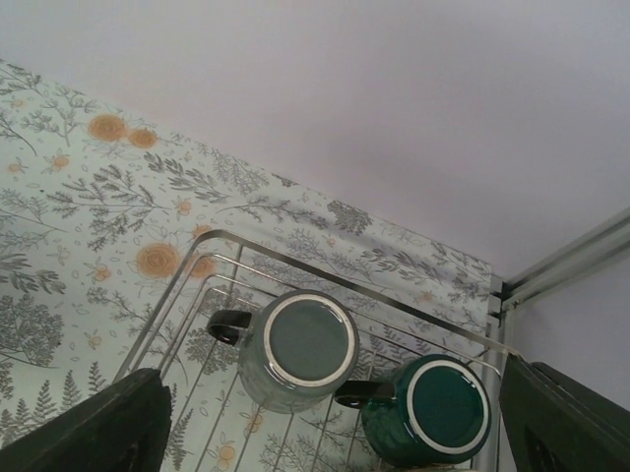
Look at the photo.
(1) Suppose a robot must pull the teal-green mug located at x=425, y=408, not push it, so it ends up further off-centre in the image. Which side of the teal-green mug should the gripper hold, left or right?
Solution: Right
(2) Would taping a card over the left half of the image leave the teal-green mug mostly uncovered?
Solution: Yes
